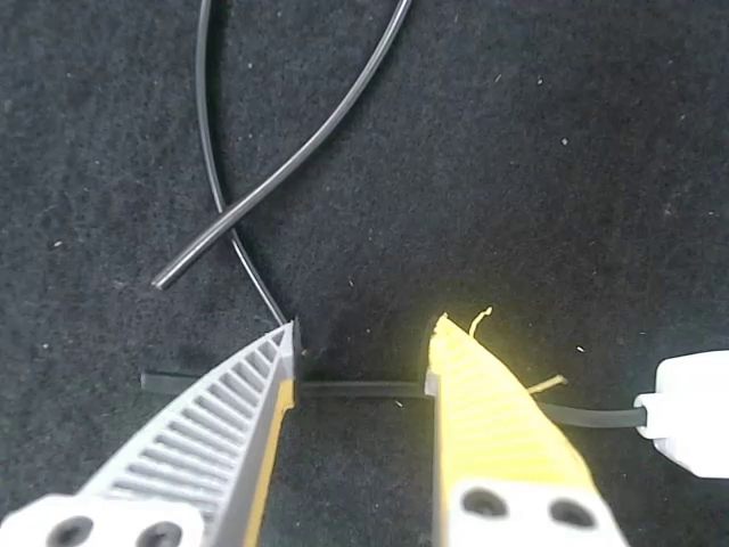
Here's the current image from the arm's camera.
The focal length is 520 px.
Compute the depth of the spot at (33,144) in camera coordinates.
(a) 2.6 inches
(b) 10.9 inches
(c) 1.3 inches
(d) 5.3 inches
(d)
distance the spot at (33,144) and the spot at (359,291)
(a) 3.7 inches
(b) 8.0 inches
(a)
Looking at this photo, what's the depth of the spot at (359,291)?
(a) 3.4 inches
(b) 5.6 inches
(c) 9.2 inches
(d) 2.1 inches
(b)
